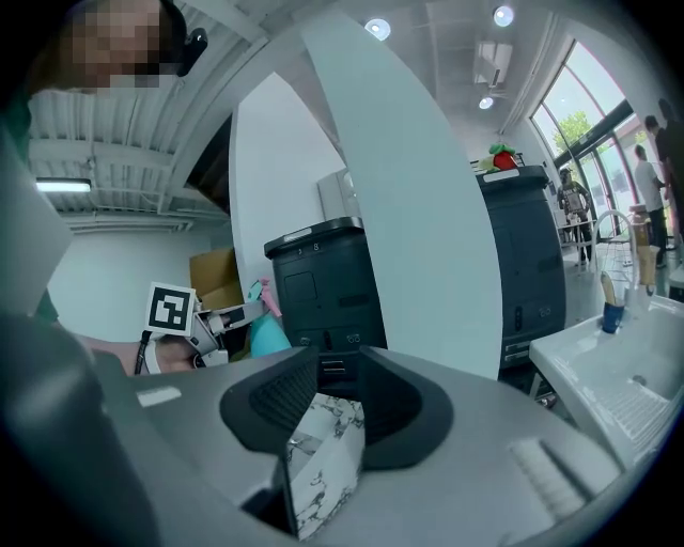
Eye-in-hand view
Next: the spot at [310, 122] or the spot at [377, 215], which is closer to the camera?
The spot at [377, 215]

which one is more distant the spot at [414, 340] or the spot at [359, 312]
The spot at [359, 312]

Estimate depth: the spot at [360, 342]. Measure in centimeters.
Approx. 62 cm

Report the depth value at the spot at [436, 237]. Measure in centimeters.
Approx. 24 cm

